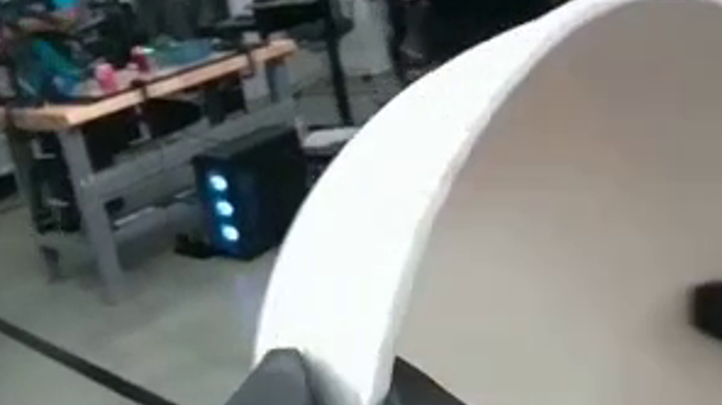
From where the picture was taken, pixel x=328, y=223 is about 4.4 in away.
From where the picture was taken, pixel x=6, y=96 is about 110.7 in away.
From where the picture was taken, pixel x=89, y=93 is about 108.6 in away.
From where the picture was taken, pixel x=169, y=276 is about 117.0 in away.
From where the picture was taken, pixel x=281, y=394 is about 3.5 in away.
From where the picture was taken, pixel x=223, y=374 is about 86.9 in away.
